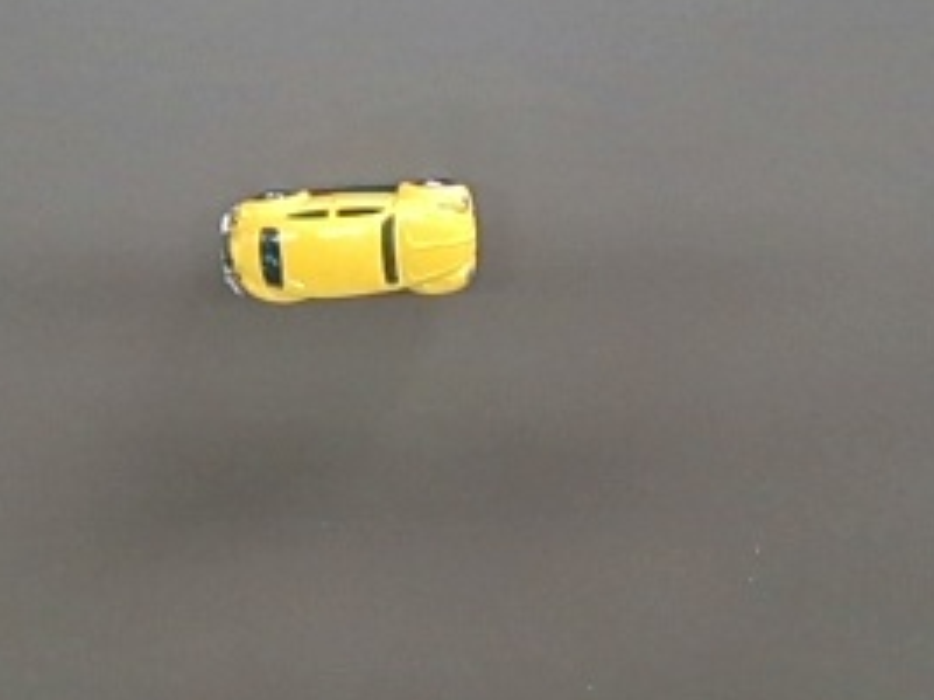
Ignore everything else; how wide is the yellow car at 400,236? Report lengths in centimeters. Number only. 4.7
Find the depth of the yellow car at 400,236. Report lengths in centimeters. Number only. 57.0
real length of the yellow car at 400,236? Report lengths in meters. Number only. 0.107
